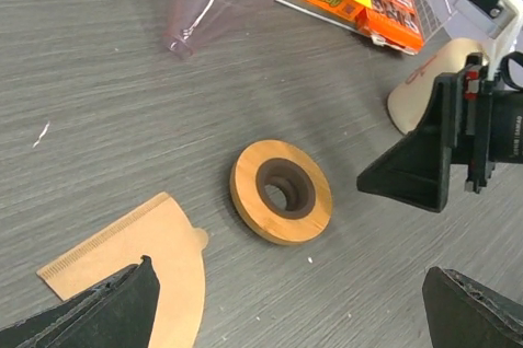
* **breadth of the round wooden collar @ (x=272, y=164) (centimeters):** 10.0
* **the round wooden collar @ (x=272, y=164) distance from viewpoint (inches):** 16.8
